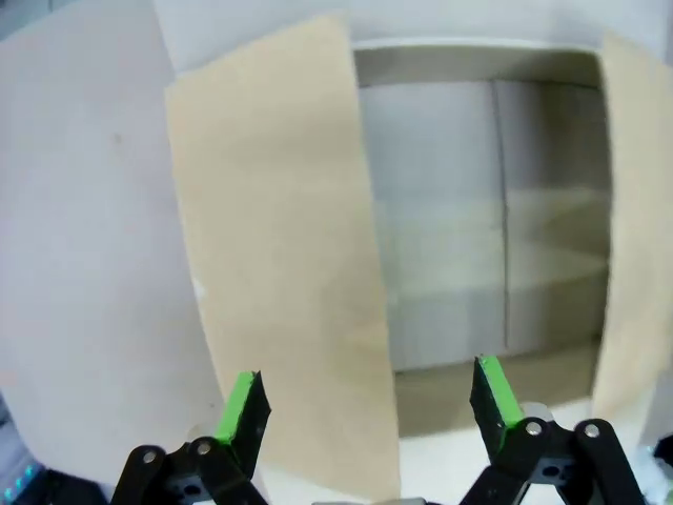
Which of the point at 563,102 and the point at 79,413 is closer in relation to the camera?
the point at 563,102

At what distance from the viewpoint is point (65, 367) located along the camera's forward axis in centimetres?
35.2

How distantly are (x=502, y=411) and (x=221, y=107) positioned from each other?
0.179 m

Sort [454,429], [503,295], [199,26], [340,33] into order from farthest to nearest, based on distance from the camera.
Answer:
1. [503,295]
2. [454,429]
3. [199,26]
4. [340,33]

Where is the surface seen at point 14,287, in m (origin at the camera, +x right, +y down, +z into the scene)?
(-0.377, 0.035, 0.332)

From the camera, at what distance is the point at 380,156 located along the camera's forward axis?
0.975 feet

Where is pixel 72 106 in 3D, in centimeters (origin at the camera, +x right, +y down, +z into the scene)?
(-25.8, -14.8, 28.9)

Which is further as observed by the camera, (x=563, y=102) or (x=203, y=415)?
(x=203, y=415)

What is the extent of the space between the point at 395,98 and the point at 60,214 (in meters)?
0.337

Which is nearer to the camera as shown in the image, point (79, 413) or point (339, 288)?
point (339, 288)

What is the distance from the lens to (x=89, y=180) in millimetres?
305

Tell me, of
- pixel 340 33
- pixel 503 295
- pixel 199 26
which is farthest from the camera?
pixel 503 295

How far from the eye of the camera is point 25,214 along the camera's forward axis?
0.313m

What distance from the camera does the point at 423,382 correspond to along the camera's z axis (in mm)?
313

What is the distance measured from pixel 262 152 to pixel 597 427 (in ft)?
0.553

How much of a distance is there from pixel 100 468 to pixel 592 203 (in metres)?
0.656

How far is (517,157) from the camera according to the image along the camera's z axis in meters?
0.294

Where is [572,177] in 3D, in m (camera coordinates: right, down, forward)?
(0.213, -0.073, 0.295)

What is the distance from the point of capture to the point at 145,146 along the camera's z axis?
29.9 cm

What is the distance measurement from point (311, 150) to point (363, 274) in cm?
5.6

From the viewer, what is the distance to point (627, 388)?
0.201 m

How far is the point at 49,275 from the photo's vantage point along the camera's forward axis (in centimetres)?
32.7

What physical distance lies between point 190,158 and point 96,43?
0.230 meters
